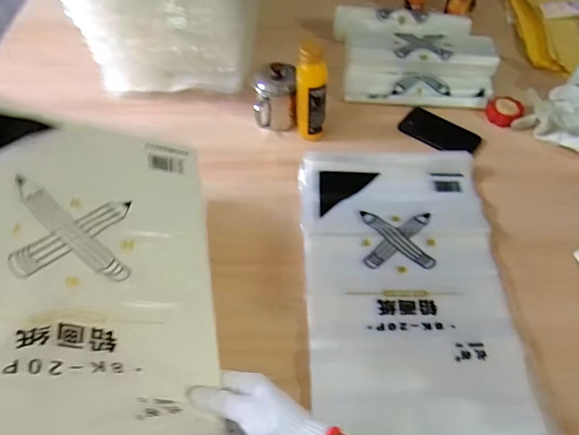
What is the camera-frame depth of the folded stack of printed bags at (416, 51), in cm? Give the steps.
Opposite edges: (335, 37), (496, 47)
Actual span parallel to the image plane ≈ 33.7 cm
Apparent span = √((496 - 335)² + (47 - 37)²) = 161 px
Focal length ≈ 420 px
Depth = focal length · actual span / apparent span = 420 · 33.7 / 161 = 87.9 cm
